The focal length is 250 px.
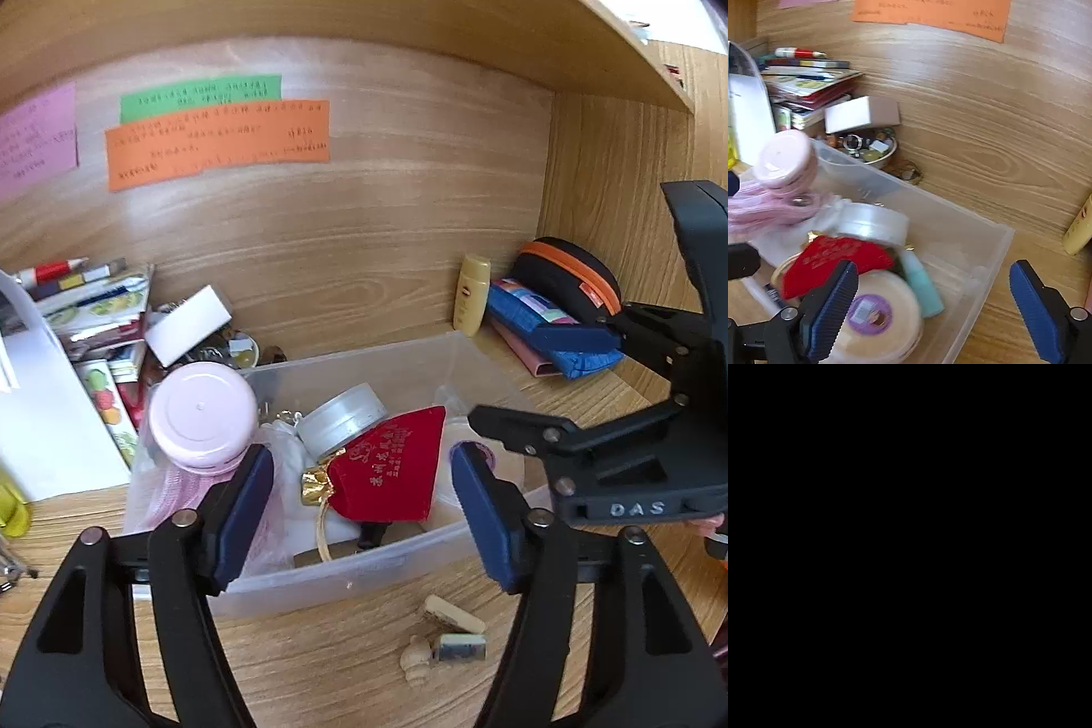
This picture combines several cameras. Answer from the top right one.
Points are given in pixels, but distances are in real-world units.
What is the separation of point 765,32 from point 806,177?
15.46 inches

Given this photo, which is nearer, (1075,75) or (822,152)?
(1075,75)

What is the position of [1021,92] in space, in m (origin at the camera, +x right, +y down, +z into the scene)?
(0.126, -0.106, 0.252)

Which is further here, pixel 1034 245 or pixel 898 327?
pixel 1034 245

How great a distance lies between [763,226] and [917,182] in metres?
0.229

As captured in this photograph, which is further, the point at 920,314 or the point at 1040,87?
the point at 1040,87

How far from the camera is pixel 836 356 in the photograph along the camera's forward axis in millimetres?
111

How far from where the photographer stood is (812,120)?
11.60 inches

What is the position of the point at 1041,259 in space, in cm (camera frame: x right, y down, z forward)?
(15.9, 9.3, 25.9)

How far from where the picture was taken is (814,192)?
0.230m

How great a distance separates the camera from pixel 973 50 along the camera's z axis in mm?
253

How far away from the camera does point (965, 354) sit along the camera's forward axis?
17.0cm

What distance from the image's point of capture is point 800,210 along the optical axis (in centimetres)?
20.9

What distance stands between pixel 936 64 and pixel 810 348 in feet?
0.997

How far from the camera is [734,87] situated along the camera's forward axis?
291mm

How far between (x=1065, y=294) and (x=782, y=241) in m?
0.301

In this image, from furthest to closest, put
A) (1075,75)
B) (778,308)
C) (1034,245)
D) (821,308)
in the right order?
(1034,245)
(1075,75)
(778,308)
(821,308)

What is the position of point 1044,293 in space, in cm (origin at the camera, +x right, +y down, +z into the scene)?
(5.0, 4.1, 7.5)

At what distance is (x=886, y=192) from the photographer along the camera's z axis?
0.247 meters

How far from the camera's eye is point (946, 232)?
0.229 meters

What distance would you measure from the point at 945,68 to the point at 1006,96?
0.082m

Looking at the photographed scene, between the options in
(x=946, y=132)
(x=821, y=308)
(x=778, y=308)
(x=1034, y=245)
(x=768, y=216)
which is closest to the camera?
(x=821, y=308)

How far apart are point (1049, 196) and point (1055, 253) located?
78 millimetres
